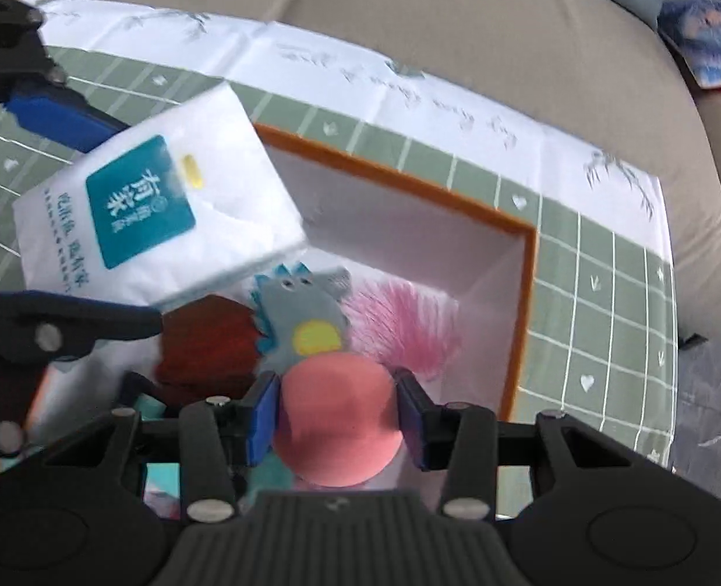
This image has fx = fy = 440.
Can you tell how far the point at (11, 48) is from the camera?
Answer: 8.4 cm
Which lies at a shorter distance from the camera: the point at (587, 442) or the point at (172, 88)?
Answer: the point at (587, 442)
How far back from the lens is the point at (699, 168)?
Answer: 49.7 cm
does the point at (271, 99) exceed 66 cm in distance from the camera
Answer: no
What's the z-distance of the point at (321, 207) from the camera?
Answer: 26.5 cm
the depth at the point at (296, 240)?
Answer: 13.4 cm
